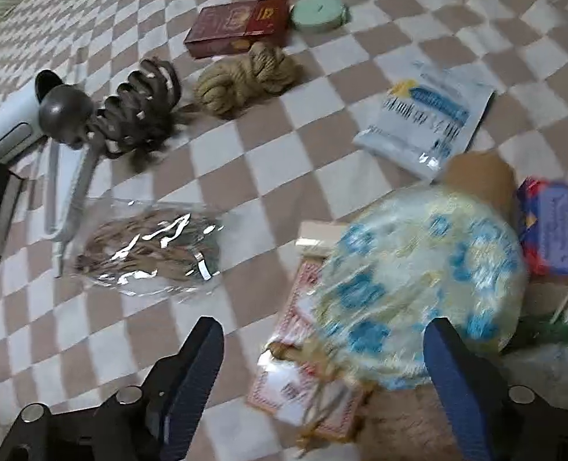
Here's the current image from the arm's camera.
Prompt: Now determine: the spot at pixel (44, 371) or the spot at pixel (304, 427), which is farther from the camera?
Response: spot at pixel (44, 371)

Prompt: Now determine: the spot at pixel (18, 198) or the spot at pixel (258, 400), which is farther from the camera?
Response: spot at pixel (18, 198)

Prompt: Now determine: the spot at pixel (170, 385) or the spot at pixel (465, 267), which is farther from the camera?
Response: spot at pixel (465, 267)

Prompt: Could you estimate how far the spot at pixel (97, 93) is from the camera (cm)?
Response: 33.8

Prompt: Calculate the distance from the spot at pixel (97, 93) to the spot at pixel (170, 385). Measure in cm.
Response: 36.9

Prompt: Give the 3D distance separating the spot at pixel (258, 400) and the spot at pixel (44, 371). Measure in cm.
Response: 19.6

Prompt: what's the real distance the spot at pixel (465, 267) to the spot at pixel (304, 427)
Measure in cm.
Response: 11.2

